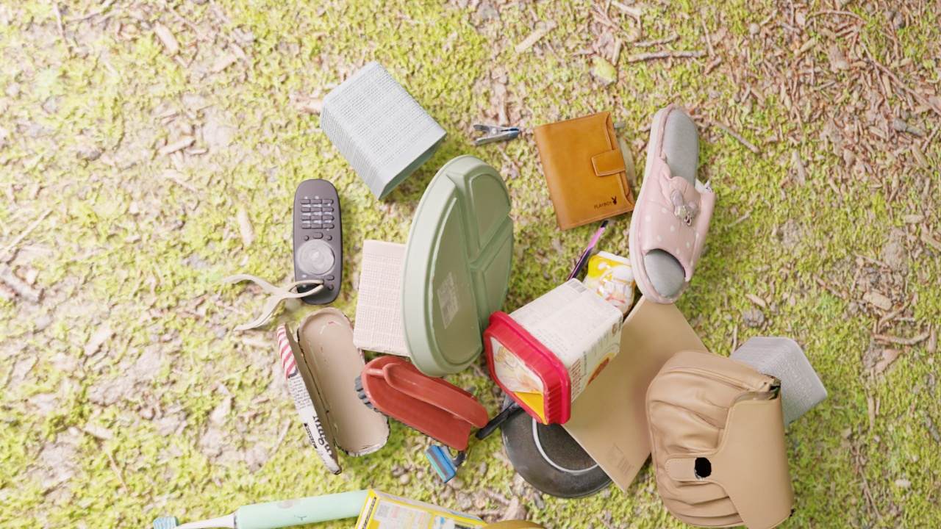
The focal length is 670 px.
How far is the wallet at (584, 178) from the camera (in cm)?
83.3
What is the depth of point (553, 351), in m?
0.671
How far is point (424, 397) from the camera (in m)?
0.668
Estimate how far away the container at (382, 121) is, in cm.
73.2
